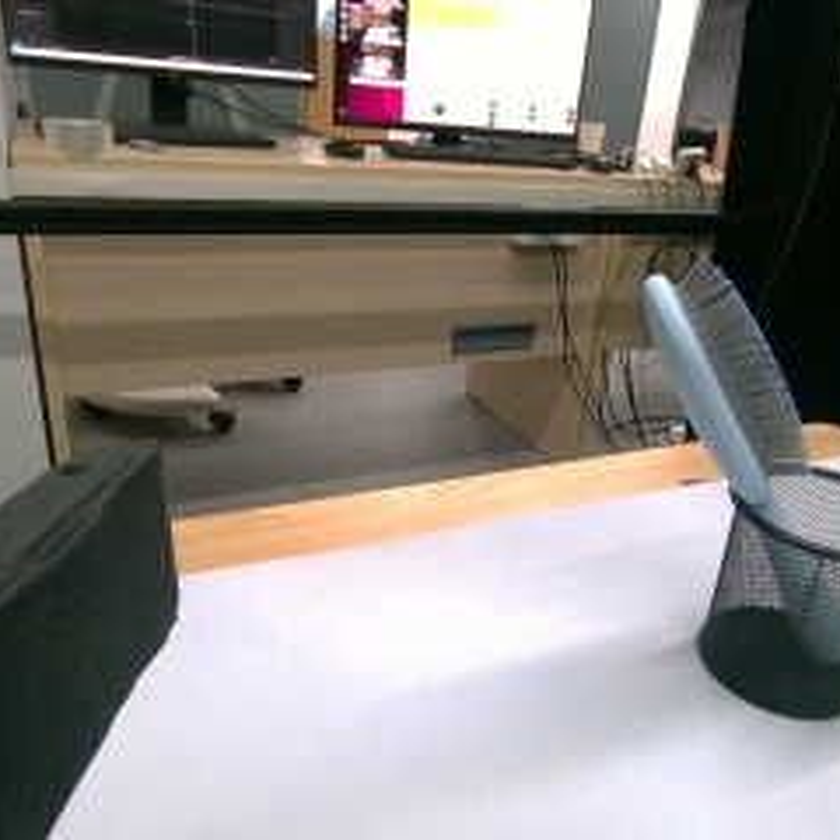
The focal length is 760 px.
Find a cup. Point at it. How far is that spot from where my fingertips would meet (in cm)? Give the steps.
Where the fingertips would meet: at (517, 470), depth ≈ 11.4 cm
Cup: at (799, 589), depth ≈ 34.6 cm
Forward = object depth − fingertip depth = 34.6 − 11.4 = 23.2 cm
Right of the fingertips ≈ 14.9 cm
Down from the fingertips ≈ 7.0 cm
Straight-line distance = √(forward² + right² + down²) = √(23.2² + 14.9² + 7.0²) = 28.4 cm
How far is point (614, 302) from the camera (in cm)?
180.2
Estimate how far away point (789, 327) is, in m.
1.53
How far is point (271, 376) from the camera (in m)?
1.54
